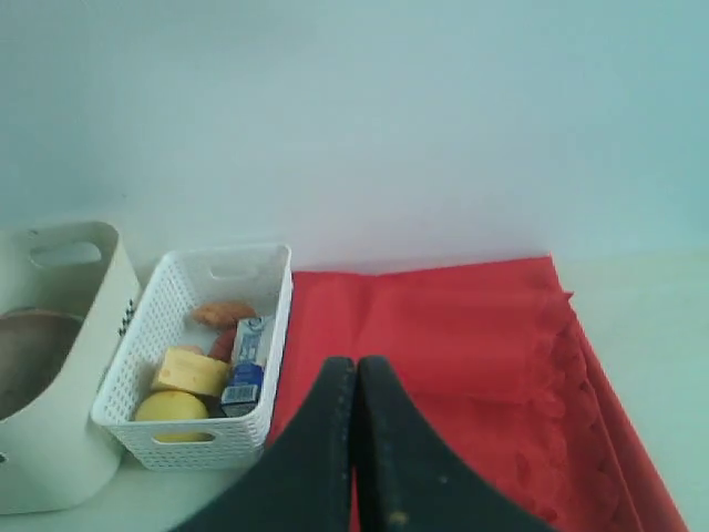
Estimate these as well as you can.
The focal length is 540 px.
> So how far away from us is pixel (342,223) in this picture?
58.5 centimeters
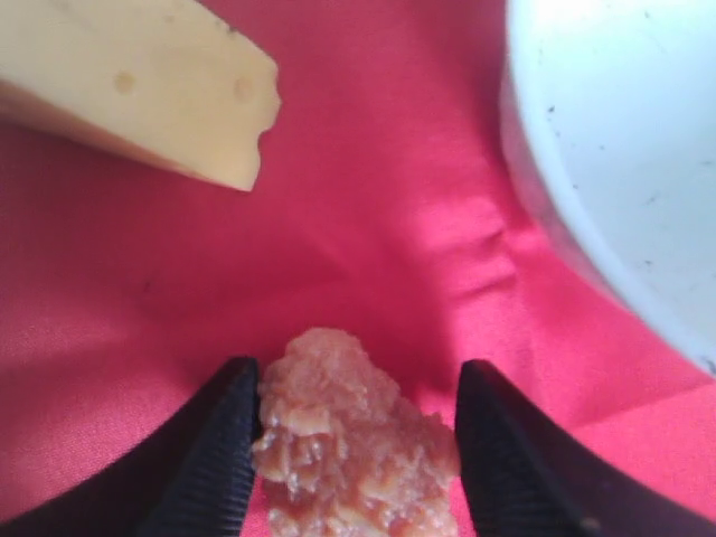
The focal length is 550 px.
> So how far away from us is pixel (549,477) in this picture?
7.4 centimeters
